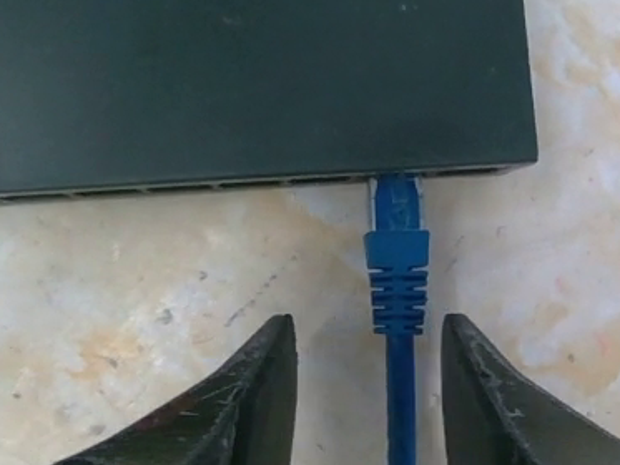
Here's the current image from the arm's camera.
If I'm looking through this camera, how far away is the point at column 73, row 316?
16.4 centimeters
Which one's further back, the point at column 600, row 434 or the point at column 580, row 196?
the point at column 580, row 196
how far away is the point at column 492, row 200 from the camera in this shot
16.8 centimeters
